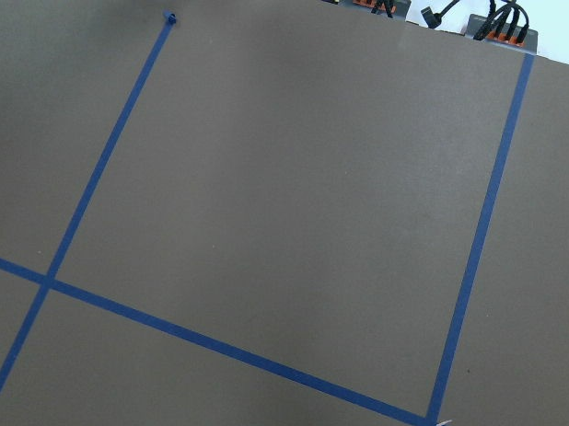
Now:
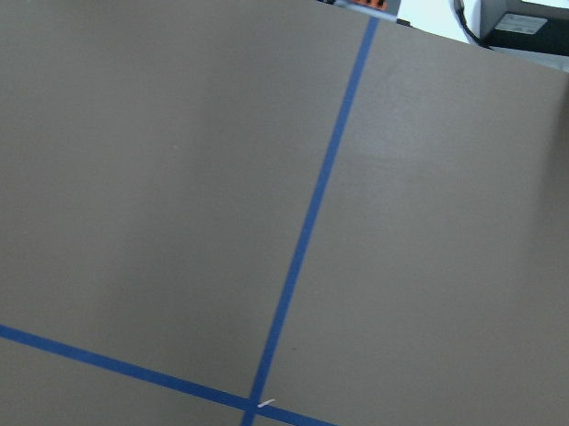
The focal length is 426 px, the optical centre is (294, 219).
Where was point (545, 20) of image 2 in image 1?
out of view
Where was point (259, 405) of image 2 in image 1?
[436, 425]
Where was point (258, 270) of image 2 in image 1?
[429, 292]
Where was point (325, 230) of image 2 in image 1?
[494, 255]
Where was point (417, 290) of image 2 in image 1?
out of view
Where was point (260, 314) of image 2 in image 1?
[433, 334]
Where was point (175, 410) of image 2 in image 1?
[354, 424]
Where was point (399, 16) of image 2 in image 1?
[537, 52]
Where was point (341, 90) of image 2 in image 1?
[502, 122]
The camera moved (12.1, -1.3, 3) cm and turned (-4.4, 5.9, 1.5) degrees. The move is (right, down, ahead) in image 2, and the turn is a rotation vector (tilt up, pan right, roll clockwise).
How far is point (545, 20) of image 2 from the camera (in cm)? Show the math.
Match in image 1: out of view, so can't triangulate
Estimated depth: about 49.6 cm
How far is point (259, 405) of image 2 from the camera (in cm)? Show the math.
Match in image 1: (436, 425)
Lens distortion: small
Without the rotation = (436, 425) rotated by (4.4, -5.9, -1.5) degrees = (390, 378)
Parallax in x = 390 - 259 = 131 px
Pixels from centre = 390 - 294 = 96 px
Depth = (focal length * move right - pixels from centre * move ahead) / parallax = (426 * 12.1 - 96 * 3) / 131 = (5154.6 - 288) / 131 = 4866.6 / 131 = 37.1 cm
